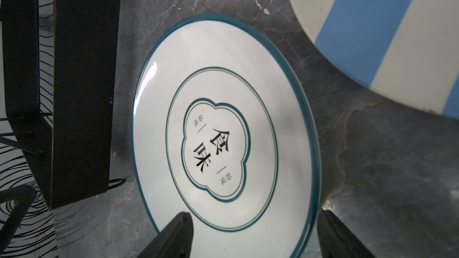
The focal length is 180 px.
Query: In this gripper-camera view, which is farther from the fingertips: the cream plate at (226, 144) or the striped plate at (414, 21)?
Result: The striped plate.
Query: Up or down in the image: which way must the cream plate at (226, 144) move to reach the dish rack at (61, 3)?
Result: Up.
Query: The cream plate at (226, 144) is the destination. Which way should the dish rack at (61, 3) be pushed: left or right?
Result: Right.
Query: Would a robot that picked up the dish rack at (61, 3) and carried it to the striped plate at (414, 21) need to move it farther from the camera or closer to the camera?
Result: Closer.
